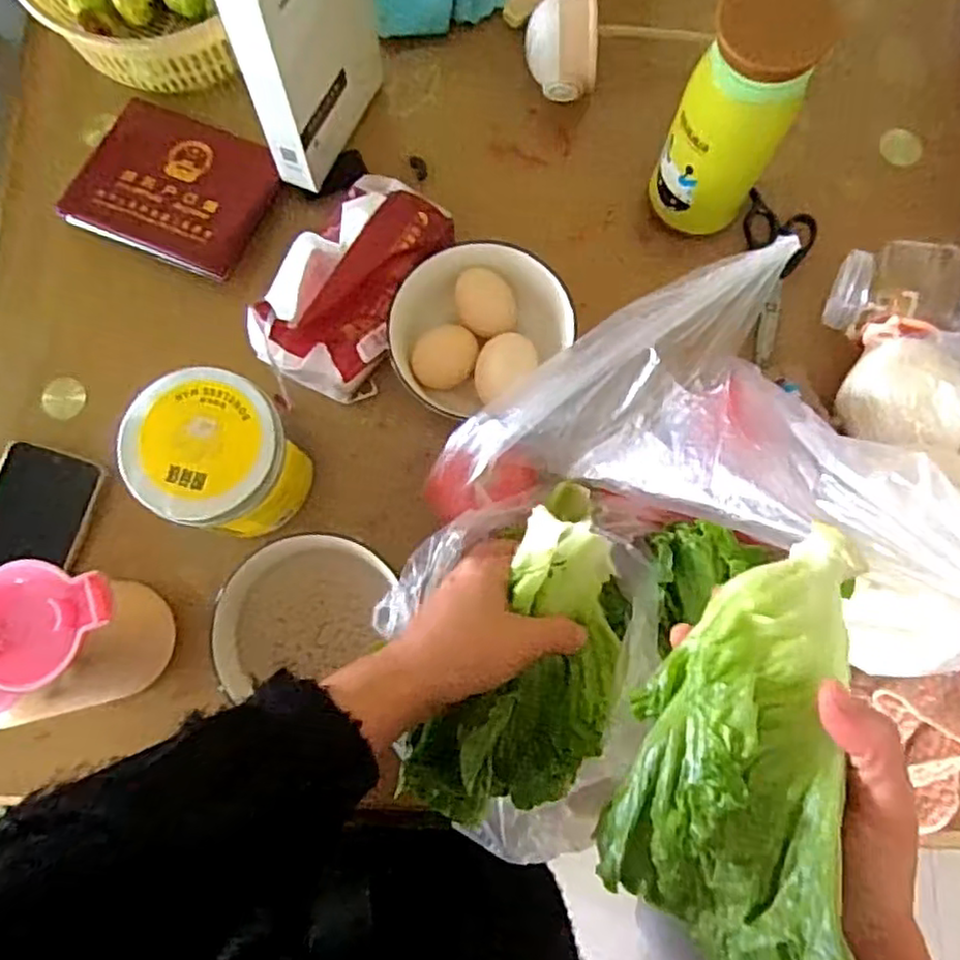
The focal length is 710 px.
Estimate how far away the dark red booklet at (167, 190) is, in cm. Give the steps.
Edge pixels: (90, 154), (260, 223)
Real size across the line of sight ≈ 14.1 cm
Size in the image = √((260 − 90)² + (223 − 154)²) = 183 px
Distance from the camera = focal length × real size / size in the image = 710 × 14.1 / 183 = 54.7 cm
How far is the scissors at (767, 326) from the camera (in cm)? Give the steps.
Edge pixels: (810, 213), (754, 362)
Real size across the line of sight ≈ 12.1 cm
Size in the image = √((810 − 754)² + (362 − 213)²) = 159 px
Distance from the camera = focal length × real size / size in the image = 710 × 12.1 / 159 = 54.0 cm
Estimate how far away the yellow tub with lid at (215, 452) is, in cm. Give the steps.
Edge pixels: (116, 464), (314, 465)
Real size across the line of sight ≈ 13.2 cm
Size in the image = √((314 − 116)² + (465 − 464)²) = 198 px
Distance from the camera = focal length × real size / size in the image = 710 × 13.2 / 198 = 47.3 cm
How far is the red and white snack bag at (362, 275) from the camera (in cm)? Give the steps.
Edge pixels: (403, 182), (297, 383)
Real size across the line of sight ≈ 15.8 cm
Size in the image = √((403 − 297)² + (383 − 182)²) = 227 px
Distance from the camera = focal length × real size / size in the image = 710 × 15.8 / 227 = 49.4 cm
